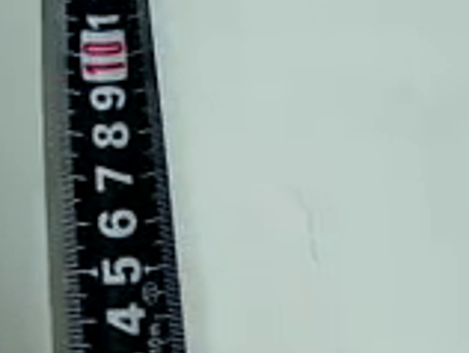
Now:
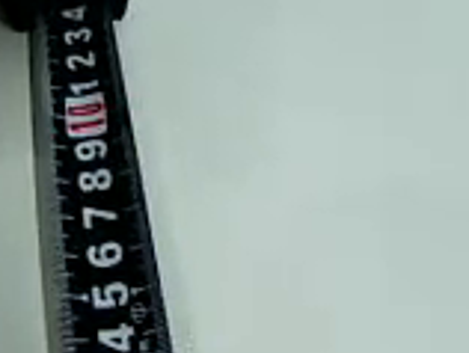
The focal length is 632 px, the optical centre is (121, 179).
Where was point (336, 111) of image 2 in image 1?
out of view
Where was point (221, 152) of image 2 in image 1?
out of view
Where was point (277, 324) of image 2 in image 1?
out of view
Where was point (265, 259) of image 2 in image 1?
out of view
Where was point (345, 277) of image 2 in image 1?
out of view
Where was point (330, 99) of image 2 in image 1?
out of view
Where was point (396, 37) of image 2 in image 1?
out of view
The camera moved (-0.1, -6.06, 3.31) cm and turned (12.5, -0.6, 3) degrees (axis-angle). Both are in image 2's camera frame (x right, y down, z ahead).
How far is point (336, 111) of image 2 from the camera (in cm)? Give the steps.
In image 1: out of view, so can't triangulate
Depth: about 17.1 cm
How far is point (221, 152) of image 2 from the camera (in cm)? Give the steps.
In image 1: out of view, so can't triangulate
Depth: about 16.6 cm
